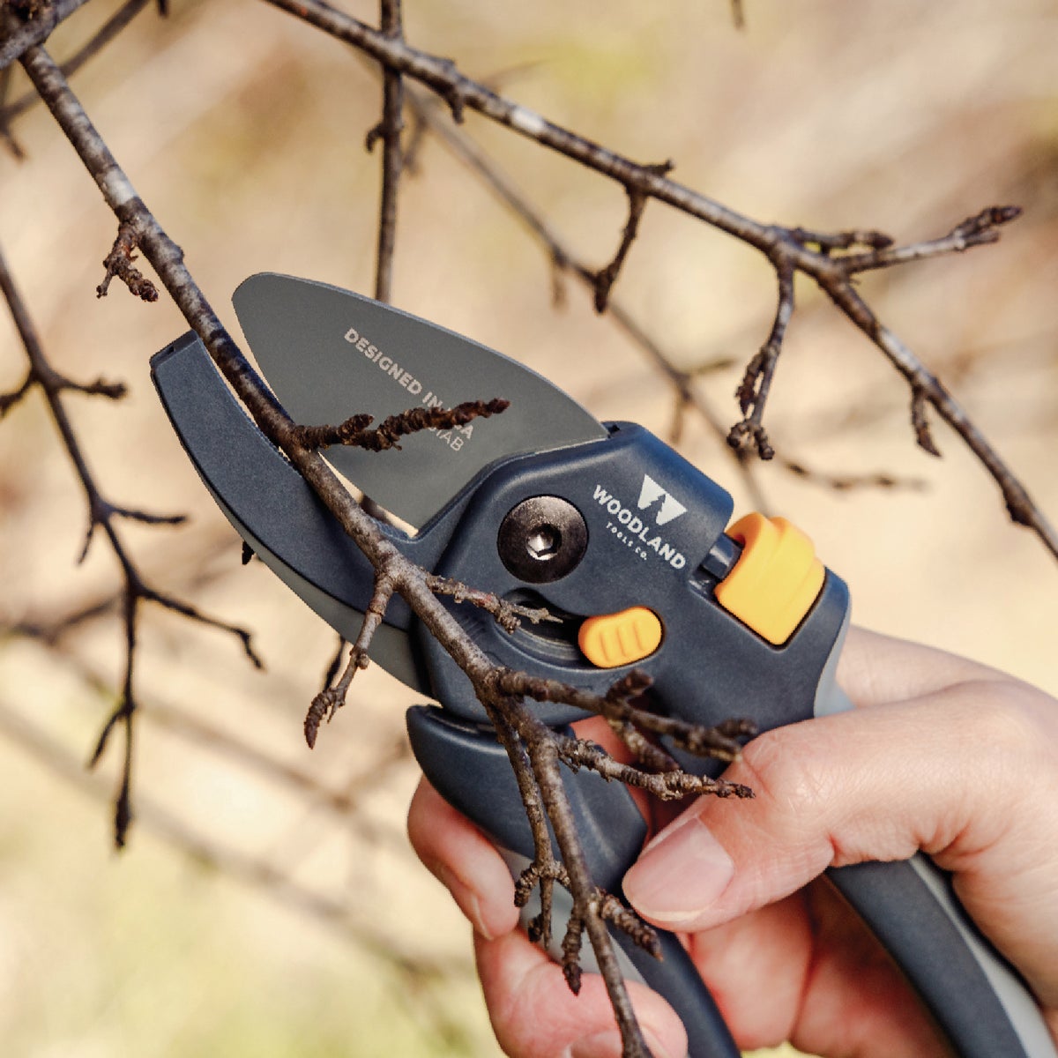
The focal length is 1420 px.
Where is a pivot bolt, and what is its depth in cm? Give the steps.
Pixel: (541, 540)
Opposite edges: (503, 564), (580, 513)
Size in the image = √((580 - 503)² + (564 - 513)²) = 92 px
Physical size ≈ 1.6 cm
Depth = focal length × physical size / size in the image = 1420 × 1.6 / 92 = 24.7 cm
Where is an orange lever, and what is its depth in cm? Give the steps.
Pixel: (771, 577)
Opposite edges: (771, 518), (774, 644)
Size in the image = √((774 - 771)² + (644 - 518)²) = 126 px
Physical size ≈ 2.2 cm
Depth = focal length × physical size / size in the image = 1420 × 2.2 / 126 = 24.8 cm
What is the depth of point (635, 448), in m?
0.245
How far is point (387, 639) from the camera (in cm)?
24.8
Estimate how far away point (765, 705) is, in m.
0.259
